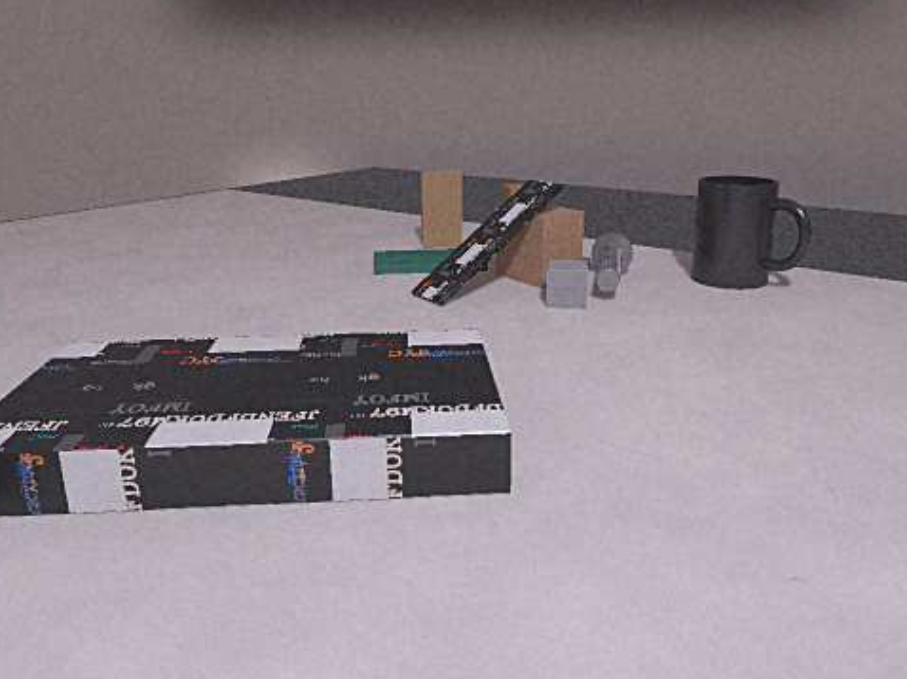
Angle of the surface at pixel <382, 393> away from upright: 90 degrees
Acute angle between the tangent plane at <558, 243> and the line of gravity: 0 degrees
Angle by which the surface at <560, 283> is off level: 90 degrees
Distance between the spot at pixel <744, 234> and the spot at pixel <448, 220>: 31cm
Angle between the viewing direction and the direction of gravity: 70 degrees
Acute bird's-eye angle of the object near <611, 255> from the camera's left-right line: 76 degrees
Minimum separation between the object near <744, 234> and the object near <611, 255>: 5cm
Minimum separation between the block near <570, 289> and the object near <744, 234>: 11cm
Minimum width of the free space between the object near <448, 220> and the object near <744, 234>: 25cm
